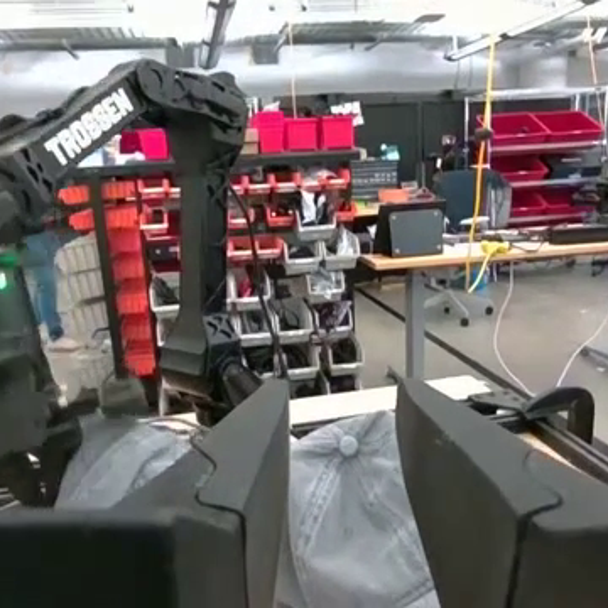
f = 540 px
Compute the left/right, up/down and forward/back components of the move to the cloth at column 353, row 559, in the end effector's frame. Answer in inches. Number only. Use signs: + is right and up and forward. [1.3, -9.2, 7.4]
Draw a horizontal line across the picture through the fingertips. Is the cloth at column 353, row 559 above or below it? below
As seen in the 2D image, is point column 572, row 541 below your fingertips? yes
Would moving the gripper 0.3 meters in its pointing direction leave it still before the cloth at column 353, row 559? no
